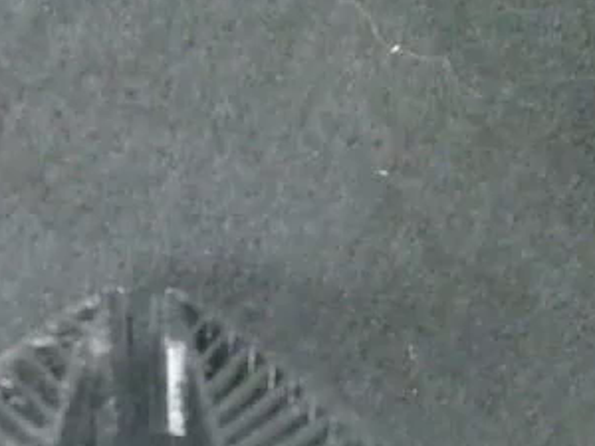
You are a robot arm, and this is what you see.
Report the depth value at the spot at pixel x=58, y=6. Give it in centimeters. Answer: 14.2 cm
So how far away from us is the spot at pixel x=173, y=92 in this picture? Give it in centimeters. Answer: 14.8 cm
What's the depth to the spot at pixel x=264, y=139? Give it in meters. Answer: 0.152 m
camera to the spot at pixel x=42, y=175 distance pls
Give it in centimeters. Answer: 14.2 cm
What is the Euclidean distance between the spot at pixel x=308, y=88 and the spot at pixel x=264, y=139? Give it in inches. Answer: 0.5 in
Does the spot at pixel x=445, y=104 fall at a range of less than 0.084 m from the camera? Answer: no
